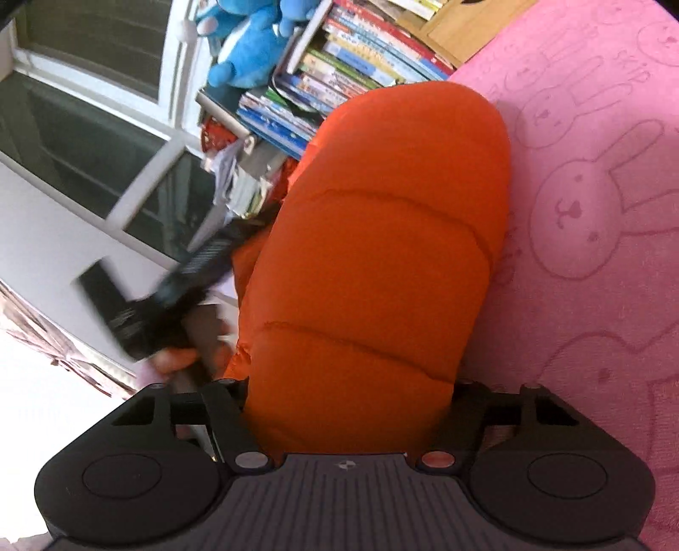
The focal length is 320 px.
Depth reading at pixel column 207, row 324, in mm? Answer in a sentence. Pixel column 207, row 324 sits 216mm from the camera.
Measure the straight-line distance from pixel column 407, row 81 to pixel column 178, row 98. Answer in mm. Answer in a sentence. distance from pixel column 407, row 81 to pixel column 178, row 98 is roughly 713mm
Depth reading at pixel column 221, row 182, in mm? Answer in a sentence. Looking through the camera, pixel column 221, row 182 is about 681mm away.
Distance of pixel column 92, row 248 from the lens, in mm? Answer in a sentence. The range from the camera to pixel column 92, row 248 is 678mm.
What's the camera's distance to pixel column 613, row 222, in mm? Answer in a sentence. Pixel column 613, row 222 is at a depth of 105mm.
